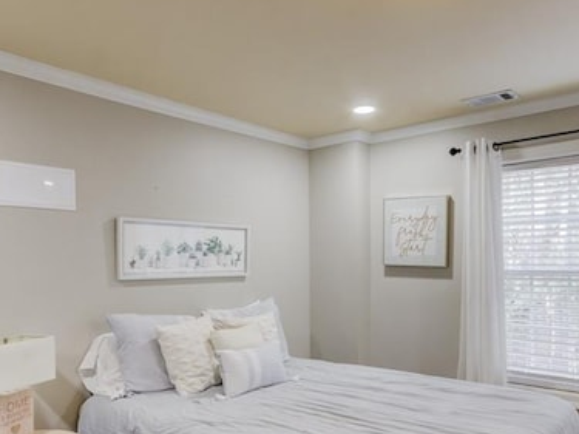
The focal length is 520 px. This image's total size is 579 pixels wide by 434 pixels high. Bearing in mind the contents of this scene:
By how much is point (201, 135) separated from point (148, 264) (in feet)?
3.27

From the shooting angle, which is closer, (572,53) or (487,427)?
(487,427)

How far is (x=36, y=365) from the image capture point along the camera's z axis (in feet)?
7.48

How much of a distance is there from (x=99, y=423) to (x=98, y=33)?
1.88 metres

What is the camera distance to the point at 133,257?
124 inches

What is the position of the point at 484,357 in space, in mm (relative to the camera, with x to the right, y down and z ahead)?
(1297, 938, 3332)

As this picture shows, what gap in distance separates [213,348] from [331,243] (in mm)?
1606

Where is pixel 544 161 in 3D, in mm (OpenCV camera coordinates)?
(1669, -360, 3343)

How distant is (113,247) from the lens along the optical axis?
3.07 m

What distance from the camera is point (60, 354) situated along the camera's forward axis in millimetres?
2783

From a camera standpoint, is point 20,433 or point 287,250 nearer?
point 20,433

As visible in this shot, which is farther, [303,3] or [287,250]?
[287,250]

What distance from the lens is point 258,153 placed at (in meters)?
4.05

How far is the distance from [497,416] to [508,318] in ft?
4.42

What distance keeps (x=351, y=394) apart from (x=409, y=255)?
4.95ft

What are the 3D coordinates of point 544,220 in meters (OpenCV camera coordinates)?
(1.68, 0.02, 3.33)

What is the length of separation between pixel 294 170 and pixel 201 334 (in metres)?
1.84

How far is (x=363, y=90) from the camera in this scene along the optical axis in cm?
316

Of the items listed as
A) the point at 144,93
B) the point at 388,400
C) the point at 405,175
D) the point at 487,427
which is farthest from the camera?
the point at 405,175

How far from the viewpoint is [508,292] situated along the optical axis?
345 centimetres

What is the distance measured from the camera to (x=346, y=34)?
242 centimetres

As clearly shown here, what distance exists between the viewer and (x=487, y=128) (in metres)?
3.61

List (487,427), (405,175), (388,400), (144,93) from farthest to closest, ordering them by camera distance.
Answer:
(405,175) > (144,93) > (388,400) > (487,427)
